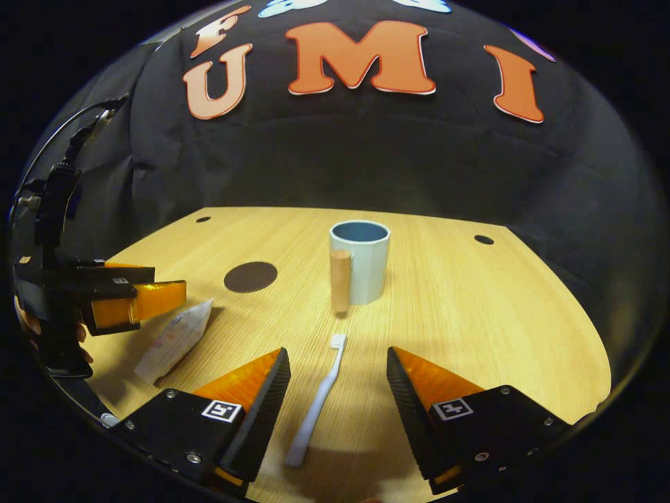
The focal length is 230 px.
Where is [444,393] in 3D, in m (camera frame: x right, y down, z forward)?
(0.051, 0.074, 0.075)

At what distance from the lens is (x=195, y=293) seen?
0.337 metres

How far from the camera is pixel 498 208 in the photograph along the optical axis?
1.758 ft

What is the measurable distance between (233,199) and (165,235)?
29.1cm

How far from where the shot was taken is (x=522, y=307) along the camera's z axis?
0.864 ft

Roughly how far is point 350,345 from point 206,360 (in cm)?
18.0

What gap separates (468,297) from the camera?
301 millimetres

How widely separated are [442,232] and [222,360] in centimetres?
55.8

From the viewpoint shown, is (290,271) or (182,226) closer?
(290,271)

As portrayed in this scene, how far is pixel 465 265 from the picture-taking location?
387mm

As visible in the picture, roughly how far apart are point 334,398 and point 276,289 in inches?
8.52

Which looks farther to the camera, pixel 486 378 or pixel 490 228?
pixel 490 228

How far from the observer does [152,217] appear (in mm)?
679

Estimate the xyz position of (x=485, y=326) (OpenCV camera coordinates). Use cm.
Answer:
(20.8, 11.5, 24.3)

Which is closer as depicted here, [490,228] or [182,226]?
[490,228]

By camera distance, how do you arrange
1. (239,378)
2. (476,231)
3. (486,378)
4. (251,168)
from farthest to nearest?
(251,168)
(476,231)
(486,378)
(239,378)

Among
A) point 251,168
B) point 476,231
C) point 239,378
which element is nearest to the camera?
point 239,378

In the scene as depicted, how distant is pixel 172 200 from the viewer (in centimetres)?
70.8

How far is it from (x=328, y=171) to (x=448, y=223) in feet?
1.254

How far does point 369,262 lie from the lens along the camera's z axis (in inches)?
10.37

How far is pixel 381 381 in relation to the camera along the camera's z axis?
7.51 inches

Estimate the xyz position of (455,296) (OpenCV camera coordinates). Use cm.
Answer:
(18.7, 7.8, 30.7)

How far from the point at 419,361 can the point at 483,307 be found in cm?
24.0
